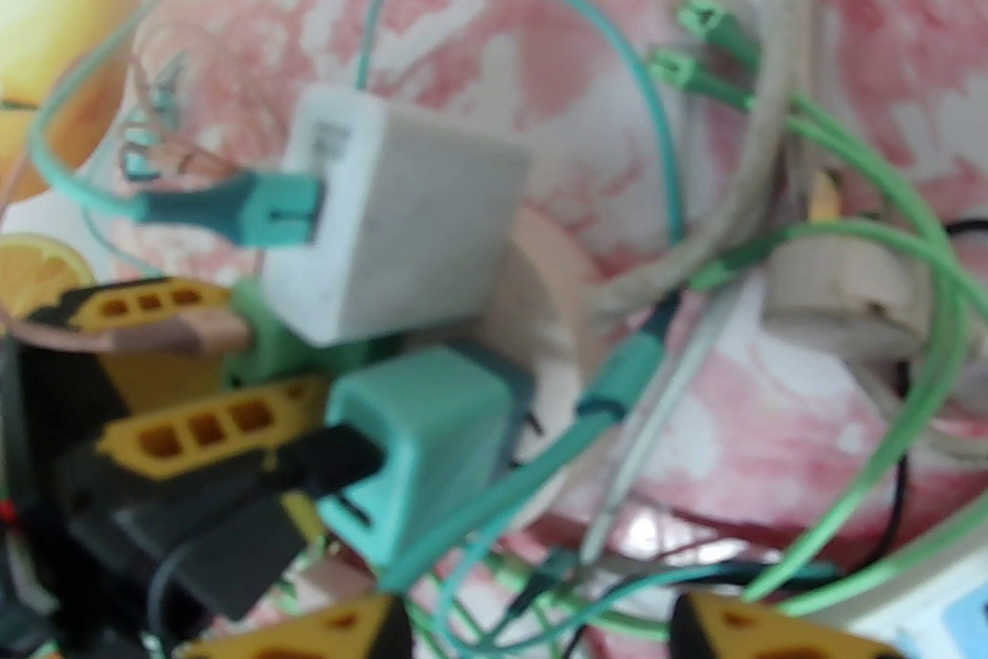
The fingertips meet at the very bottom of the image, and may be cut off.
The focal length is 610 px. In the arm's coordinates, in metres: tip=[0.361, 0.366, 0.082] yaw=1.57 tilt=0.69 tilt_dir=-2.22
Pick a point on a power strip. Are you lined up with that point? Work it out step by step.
Power strip: pixel (973, 605)
Where the gripper would land if lowered vertically: (710, 489)
Error right in the picture ≈ 0.075 m
Error up in the picture ≈ -0.010 m
Picture right, in the arm's axes = (cos(yaw), sin(yaw)) = (cos(1.57), sin(1.57)) = (0.001, 1.000)
Picture up, in the arm's axes = (-sin(yaw), cos(yaw)) = (-1.000, 0.001)
Move = error right × picture right + error up × picture up = 0.075 × (0.001, 1.000) + (-0.010) × (-1.000, 0.001) = (0.010, 0.075) m
New position = tip + move = (0.361, 0.366) + (0.010, 0.075) = (0.371, 0.441) m
Distance to move = √(0.010² + 0.075²) = 0.076 m
Lined up (within 0.02 m)? 0.076 ≥ 0.02, so no
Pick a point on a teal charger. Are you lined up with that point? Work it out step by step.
Teal charger: pixel (445, 412)
Where the gripper would land if lowered vertically: (710, 489)
Error right in the picture ≈ -0.036 m
Error up in the picture ≈ 0.030 m
Picture right, in the arm's axes = (cos(yaw), sin(yaw)) = (cos(1.57), sin(1.57)) = (0.001, 1.000)
Picture up, in the arm's axes = (-sin(yaw), cos(yaw)) = (-1.000, 0.001)
Move = error right × picture right + error up × picture up = -0.036 × (0.001, 1.000) + 0.030 × (-1.000, 0.001) = (-0.030, -0.036) m
New position = tip + move = (0.361, 0.366) + (-0.030, -0.036) = (0.331, 0.330) m
Distance to move = √((-0.030)² + (-0.036)²) = 0.047 m
Lined up (within 0.02 m)? 0.047 ≥ 0.02, so no
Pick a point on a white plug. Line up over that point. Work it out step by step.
White plug: pixel (421, 196)
Where the gripper would land if lowered vertically: (710, 489)
Error right in the picture ≈ -0.039 m
Error up in the picture ≈ 0.073 m
Picture right, in the arm's axes = (cos(yaw), sin(yaw)) = (cos(1.57), sin(1.57)) = (0.001, 1.000)
Picture up, in the arm's axes = (-sin(yaw), cos(yaw)) = (-1.000, 0.001)
Move = error right × picture right + error up × picture up = -0.039 × (0.001, 1.000) + 0.073 × (-1.000, 0.001) = (-0.073, -0.039) m
New position = tip + move = (0.361, 0.366) + (-0.073, -0.039) = (0.288, 0.327) m
Distance to move = √((-0.073)² + (-0.039)²) = 0.083 m
Lined up before the move (within 0.02 m)? 0.083 ≥ 0.02, so no
